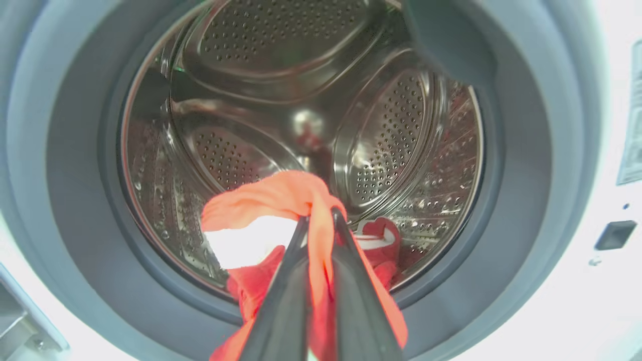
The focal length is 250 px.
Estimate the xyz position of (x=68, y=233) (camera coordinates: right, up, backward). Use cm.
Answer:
(-15.6, -2.4, -14.4)

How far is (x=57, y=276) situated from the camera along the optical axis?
14.6 cm

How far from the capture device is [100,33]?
10.7cm

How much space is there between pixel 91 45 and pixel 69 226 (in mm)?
108

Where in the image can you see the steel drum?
(381, 140)

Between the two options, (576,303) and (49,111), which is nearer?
(49,111)

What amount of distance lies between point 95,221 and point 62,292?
0.048m

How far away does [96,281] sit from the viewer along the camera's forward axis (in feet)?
0.531

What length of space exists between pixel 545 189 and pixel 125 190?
30.9 centimetres

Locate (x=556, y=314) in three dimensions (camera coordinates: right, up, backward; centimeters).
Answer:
(19.8, -10.1, -19.6)

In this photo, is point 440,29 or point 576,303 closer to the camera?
point 440,29

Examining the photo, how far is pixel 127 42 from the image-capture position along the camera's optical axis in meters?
0.134

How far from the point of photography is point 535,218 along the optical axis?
14.8cm

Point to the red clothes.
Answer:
(261,198)

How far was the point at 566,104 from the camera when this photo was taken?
0.112 m

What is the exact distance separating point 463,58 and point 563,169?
0.082 meters

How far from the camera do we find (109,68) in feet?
0.454

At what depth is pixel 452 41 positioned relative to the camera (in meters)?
0.122
